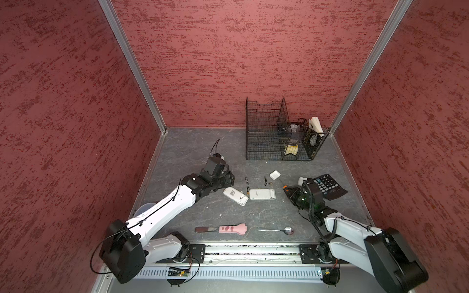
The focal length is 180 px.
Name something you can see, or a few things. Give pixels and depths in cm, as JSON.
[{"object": "pink cat paw knife", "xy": [241, 229], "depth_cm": 79.6}, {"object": "white papers in basket", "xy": [314, 123], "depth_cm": 99.8}, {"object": "black wire basket", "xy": [270, 135], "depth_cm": 120.5}, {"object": "metal spoon", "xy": [289, 231], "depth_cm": 79.4}]
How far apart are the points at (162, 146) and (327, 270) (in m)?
1.09
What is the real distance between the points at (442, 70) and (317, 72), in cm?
47.0
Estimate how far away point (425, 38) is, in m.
0.65
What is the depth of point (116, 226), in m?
0.41
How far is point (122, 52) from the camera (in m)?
0.85
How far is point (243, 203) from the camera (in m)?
0.89
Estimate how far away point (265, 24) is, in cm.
77.5
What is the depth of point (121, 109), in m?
0.84
